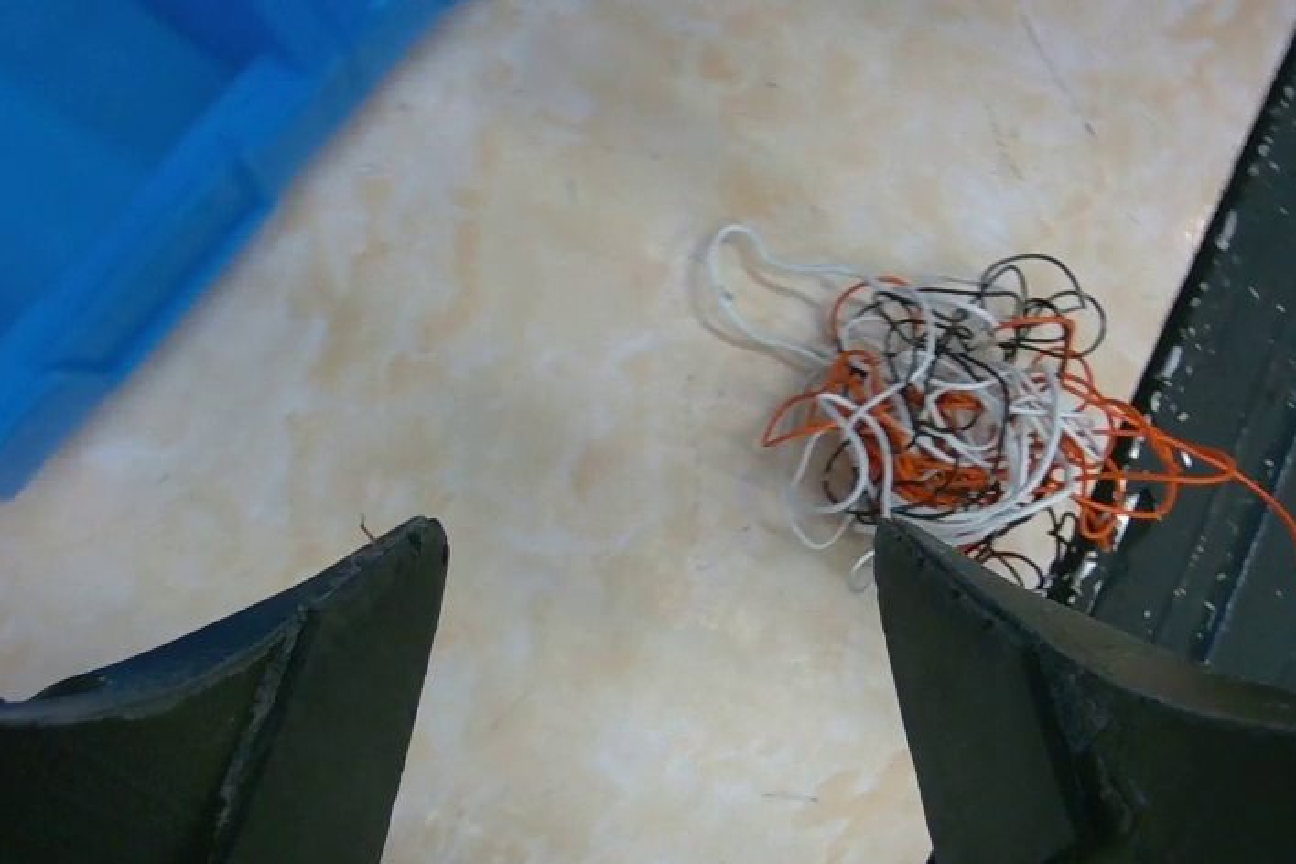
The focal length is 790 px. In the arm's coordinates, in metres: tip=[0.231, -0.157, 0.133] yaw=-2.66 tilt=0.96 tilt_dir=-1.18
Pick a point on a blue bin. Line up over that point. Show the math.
Blue bin: at (97, 129)
Where the gripper would land: (614, 526)
Offset right in the picture ~ -0.164 m
Offset up in the picture ~ 0.124 m
Picture right, in the arm's axes = (cos(yaw), sin(yaw)) = (cos(-2.66), sin(-2.66)) = (-0.886, -0.463)
Picture up, in the arm's axes = (-sin(yaw), cos(yaw)) = (0.463, -0.886)
Move = offset right * picture right + offset up * picture up = -0.164 * (-0.886, -0.463) + 0.124 * (0.463, -0.886) = (0.203, -0.034) m
New position = tip + move = (0.231, -0.157) + (0.203, -0.034) = (0.434, -0.191) m
Length of the move = sqrt(0.203**2 + (-0.034)**2) = 0.206 m
Lined up already (within 0.02 m)? 0.206 >= 0.02, so no
